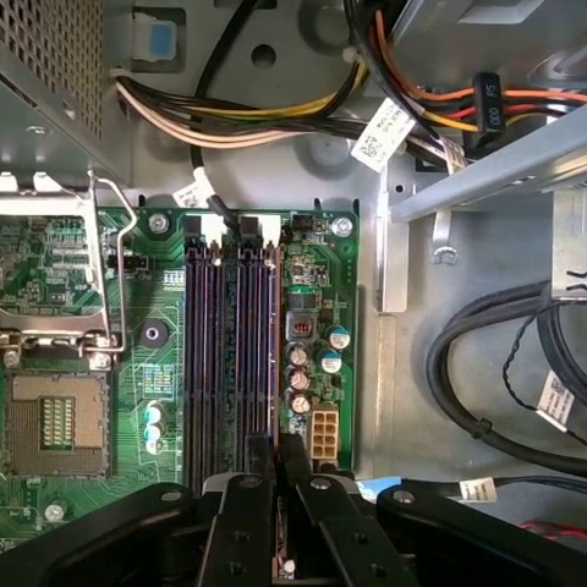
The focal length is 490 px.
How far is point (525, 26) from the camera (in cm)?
13.9
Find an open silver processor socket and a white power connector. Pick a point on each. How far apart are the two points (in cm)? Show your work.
Open silver processor socket: pixel (59, 422), depth ≈ 19.3 cm
White power connector: pixel (323, 431), depth ≈ 18.3 cm
Offset in the image plane ≈ 10.4 cm
Depth offset = 19.3 - 18.3 = 1.0 cm
Straight-line distance = √(offset in the image plane² + depth offset²) = √(10.4² + 1.0²) = 10.4 cm
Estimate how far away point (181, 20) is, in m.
0.199
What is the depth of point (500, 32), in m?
0.142
